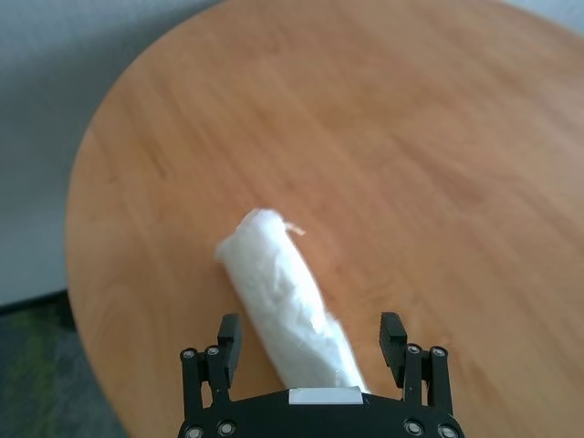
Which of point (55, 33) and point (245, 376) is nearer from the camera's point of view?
point (245, 376)

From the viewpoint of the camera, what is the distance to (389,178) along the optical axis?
0.302 metres

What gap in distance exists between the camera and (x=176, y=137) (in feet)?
1.014

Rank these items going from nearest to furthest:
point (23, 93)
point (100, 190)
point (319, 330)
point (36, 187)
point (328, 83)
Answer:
point (319, 330) < point (100, 190) < point (328, 83) < point (23, 93) < point (36, 187)

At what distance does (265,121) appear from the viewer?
32.4cm

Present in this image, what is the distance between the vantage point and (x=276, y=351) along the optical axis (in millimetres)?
197

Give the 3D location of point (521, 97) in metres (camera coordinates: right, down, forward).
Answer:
(0.239, -0.128, 0.363)

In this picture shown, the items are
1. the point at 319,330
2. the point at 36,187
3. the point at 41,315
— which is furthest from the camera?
the point at 41,315

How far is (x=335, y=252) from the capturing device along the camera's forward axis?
0.266m

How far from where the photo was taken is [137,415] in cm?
20.7

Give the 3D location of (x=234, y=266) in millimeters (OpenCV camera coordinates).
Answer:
(-32, 27, 217)

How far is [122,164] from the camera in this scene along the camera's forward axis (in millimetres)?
292

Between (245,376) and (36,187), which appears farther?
(36,187)

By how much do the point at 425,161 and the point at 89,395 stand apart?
95.2cm

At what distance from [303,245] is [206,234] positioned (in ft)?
0.238

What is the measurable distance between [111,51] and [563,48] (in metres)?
0.538

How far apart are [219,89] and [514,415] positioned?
0.342 metres

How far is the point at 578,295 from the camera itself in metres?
0.261

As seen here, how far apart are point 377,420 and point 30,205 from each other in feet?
2.348

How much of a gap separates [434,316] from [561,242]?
0.431 ft

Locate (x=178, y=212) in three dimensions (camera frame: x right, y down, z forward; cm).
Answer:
(-8.4, -0.8, 27.4)

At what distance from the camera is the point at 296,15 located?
0.407 m

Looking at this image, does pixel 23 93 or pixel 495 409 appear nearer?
pixel 495 409
